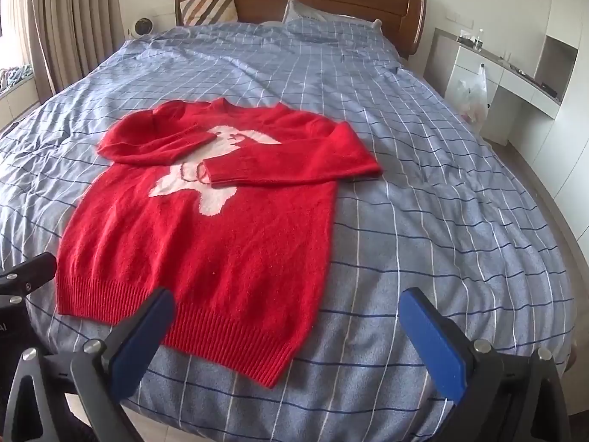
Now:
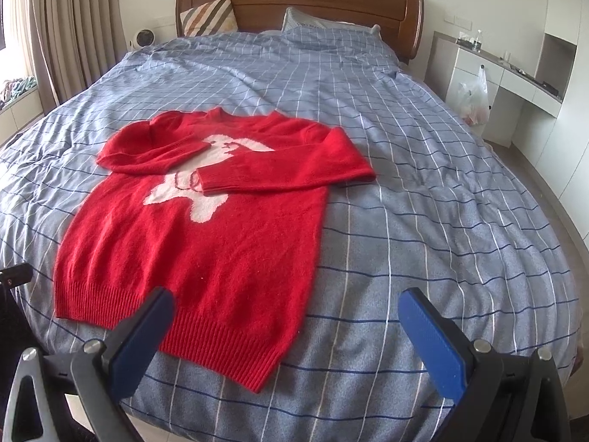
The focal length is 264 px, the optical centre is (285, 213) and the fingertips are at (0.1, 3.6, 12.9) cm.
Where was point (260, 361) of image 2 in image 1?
[273, 356]
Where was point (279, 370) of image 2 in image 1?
[292, 365]
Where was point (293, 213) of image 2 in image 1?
[303, 208]
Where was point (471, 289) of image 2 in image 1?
[474, 285]
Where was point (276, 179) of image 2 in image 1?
[285, 173]
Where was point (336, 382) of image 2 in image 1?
[347, 376]
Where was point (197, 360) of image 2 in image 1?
[209, 356]
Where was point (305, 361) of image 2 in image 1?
[318, 355]
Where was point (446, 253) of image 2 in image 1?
[450, 250]
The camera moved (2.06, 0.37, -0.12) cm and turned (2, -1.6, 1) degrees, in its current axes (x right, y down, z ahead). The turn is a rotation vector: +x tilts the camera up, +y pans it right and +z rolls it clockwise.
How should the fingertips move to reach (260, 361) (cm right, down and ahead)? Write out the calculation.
In image 1: (273, 356)
Lens distortion: too large to triangulate
Estimated depth ≈ 21.3 cm
Right of the camera ≈ -2.3 cm
Down from the camera ≈ 13.5 cm
From the fingertips = (right, down, depth) - fingertips = (-2.3, 13.5, 21.3) - (0.1, 3.6, 12.9) = (-2.4, 9.9, 8.4) cm
Would closing now pinch that exact spot? no
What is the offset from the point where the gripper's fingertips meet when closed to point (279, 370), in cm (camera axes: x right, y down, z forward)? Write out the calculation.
In image 1: (292, 365)
Lens distortion: too large to triangulate
Estimated depth ≈ 21.5 cm
Right of the camera ≈ -0.5 cm
Down from the camera ≈ 14.6 cm
From the fingertips = (right, down, depth) - fingertips = (-0.5, 14.6, 21.5) - (0.1, 3.6, 12.9) = (-0.6, 11.0, 8.6) cm
Would closing now pinch that exact spot? no
